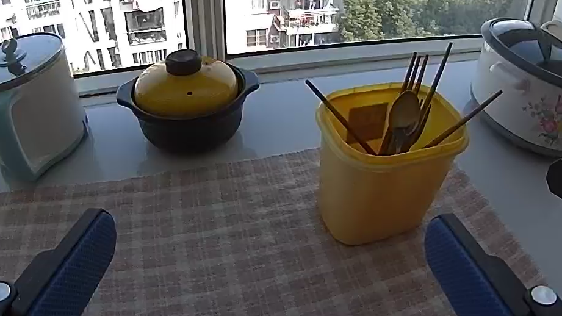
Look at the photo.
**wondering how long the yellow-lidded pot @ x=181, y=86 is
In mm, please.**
Roughly 142 millimeters

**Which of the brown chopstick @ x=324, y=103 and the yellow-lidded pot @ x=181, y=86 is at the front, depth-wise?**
The brown chopstick

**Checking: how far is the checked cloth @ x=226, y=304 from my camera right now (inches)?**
Roughly 13.0 inches

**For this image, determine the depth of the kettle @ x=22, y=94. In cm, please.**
Roughly 39.8 centimeters

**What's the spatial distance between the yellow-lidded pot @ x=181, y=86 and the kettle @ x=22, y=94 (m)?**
Roughly 0.210 meters

